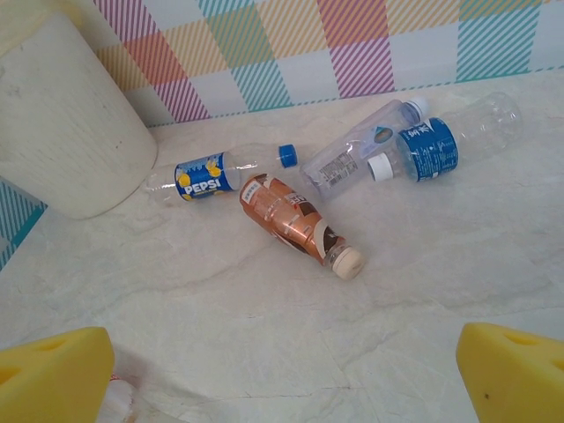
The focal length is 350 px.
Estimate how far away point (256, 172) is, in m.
0.488
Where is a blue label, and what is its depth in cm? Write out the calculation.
Pixel: (432, 144)
Endpoints: (422, 123), (441, 173)
Apparent span = sqrt((441 - 422)^2 + (173 - 123)^2) = 53 px
Real span: about 5.8 cm
Depth = focal length * real span / apparent span = 350 * 5.8 / 53 = 38.3 cm
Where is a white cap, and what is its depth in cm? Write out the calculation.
Pixel: (349, 263)
Endpoints: (338, 276), (359, 252)
Apparent span = sqrt((359 - 338)^2 + (276 - 252)^2) = 32 px
Real span: about 3.3 cm
Depth = focal length * real span / apparent span = 350 * 3.3 / 32 = 36.1 cm
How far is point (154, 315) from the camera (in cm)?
43.2
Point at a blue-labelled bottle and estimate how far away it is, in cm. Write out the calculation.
Pixel: (222, 172)
Endpoints: (215, 154), (225, 191)
Apparent span = sqrt((225 - 215)^2 + (191 - 154)^2) = 38 px
Real span: about 5.2 cm
Depth = focal length * real span / apparent span = 350 * 5.2 / 38 = 47.9 cm
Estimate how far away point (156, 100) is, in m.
0.688
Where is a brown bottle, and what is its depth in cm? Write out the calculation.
Pixel: (270, 203)
Endpoints: (245, 185), (361, 268)
Apparent span = sqrt((361 - 245)^2 + (268 - 185)^2) = 143 px
Real span: about 16.5 cm
Depth = focal length * real span / apparent span = 350 * 16.5 / 143 = 40.4 cm
